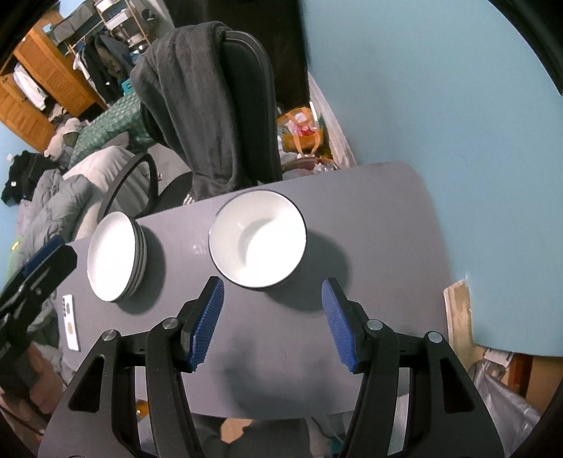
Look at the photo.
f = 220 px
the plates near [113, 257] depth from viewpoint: 34.9cm
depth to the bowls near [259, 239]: 30.2cm
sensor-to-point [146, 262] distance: 34.3cm
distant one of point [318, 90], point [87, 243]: point [318, 90]
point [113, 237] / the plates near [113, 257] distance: 4.0cm
